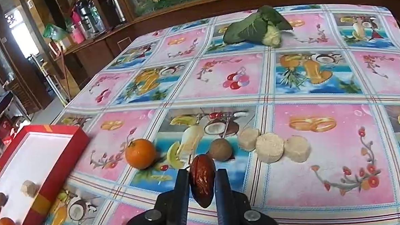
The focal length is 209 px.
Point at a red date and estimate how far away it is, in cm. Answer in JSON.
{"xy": [202, 189], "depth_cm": 11.6}
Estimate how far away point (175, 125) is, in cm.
27.1
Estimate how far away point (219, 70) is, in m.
0.344
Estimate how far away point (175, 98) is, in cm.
32.0
